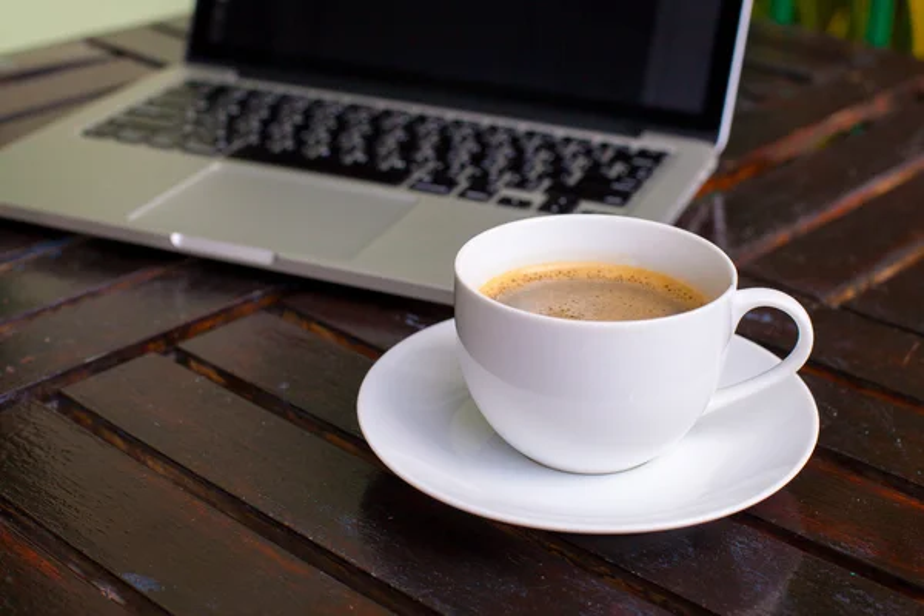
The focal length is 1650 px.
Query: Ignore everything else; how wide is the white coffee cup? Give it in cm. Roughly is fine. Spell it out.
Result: eight centimetres
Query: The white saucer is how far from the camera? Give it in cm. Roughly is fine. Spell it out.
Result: fifty-two centimetres
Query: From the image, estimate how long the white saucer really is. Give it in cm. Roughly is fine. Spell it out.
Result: fourteen centimetres
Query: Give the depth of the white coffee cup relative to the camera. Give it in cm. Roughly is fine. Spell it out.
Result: fifty-one centimetres
